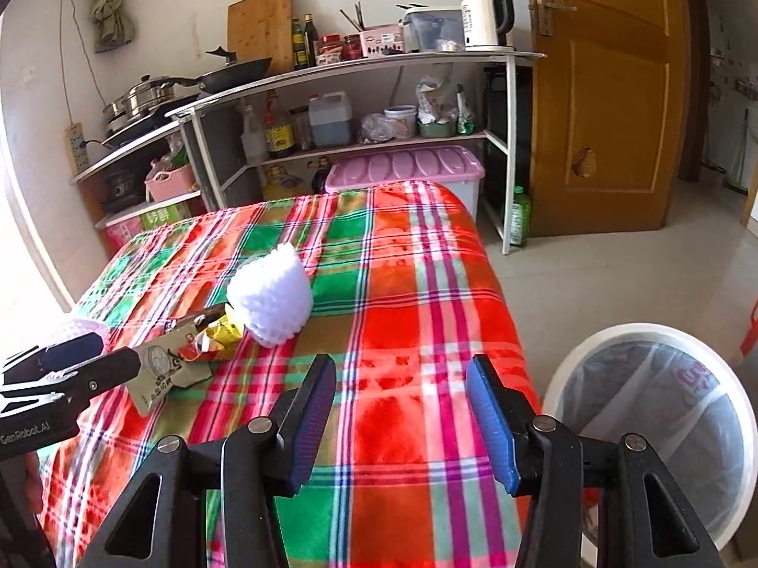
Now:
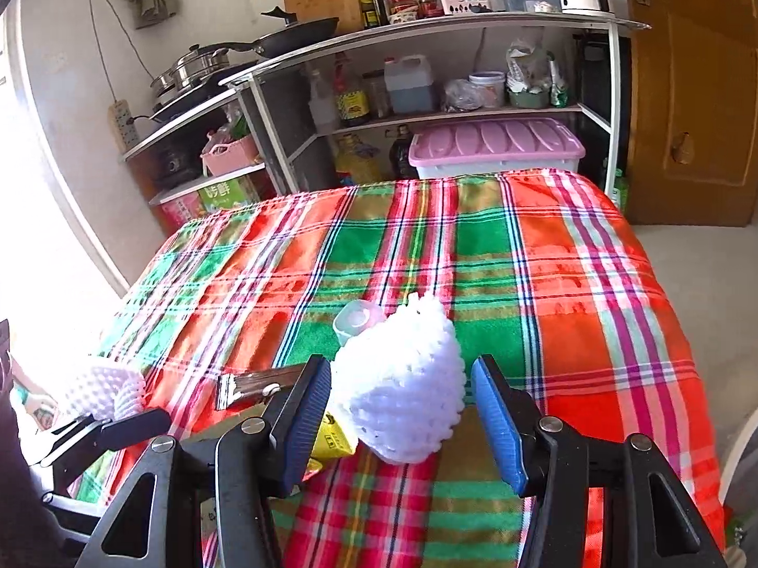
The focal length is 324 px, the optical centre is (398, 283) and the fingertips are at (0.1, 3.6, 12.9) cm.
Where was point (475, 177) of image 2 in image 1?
[352, 191]
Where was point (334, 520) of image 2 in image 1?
[230, 388]
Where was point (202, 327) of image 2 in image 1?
[153, 298]
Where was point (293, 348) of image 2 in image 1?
[217, 298]
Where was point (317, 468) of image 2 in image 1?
[221, 350]
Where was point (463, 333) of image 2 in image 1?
[320, 281]
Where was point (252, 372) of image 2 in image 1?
[188, 315]
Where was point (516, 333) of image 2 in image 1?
[354, 278]
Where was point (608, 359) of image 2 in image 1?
[415, 287]
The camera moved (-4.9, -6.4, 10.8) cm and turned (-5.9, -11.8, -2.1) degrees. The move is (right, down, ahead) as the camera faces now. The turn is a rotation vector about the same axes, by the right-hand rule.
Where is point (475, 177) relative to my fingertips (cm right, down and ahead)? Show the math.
Same point in image 1: (352, 191)
Lens distortion: too large to triangulate
Estimated depth ≈ 30.8 cm
Right of the camera ≈ 7.8 cm
Down from the camera ≈ -10.7 cm
From the fingertips = (right, down, depth) - fingertips = (7.8, -10.7, 30.8) - (0.1, 3.6, 12.9) = (7.7, -14.3, 17.9) cm
Would the fingertips close on that exact spot? no
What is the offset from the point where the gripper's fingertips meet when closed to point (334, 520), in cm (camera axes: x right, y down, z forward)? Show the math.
Same point in image 1: (230, 388)
Lens distortion: too large to triangulate
Estimated depth ≈ 12.3 cm
Right of the camera ≈ -3.1 cm
Down from the camera ≈ 11.4 cm
From the fingertips = (right, down, depth) - fingertips = (-3.1, 11.4, 12.3) - (0.1, 3.6, 12.9) = (-3.2, 7.8, -0.6) cm
Would the fingertips close on that exact spot? no
